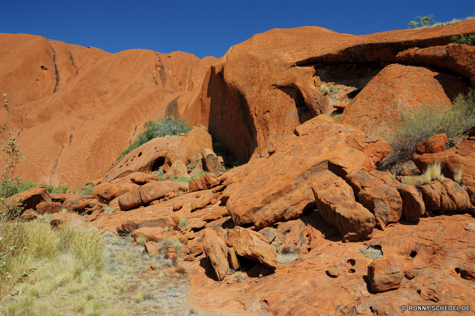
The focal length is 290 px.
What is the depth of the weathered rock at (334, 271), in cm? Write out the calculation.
Edges: (326, 270), (341, 270)
Real size ≈ 20.1 cm
Apparent size = 341 - 326 = 15 px
Distance from the camera = focal length · real size / apparent size = 290 · 20.1 / 15 = 388.6 cm
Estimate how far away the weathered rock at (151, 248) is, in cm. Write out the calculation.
Edges: (145, 249), (158, 249)
Real size ≈ 28.3 cm
Apparent size = 158 - 145 = 13 px
Distance from the camera = focal length · real size / apparent size = 290 · 28.3 / 13 = 631.3 cm
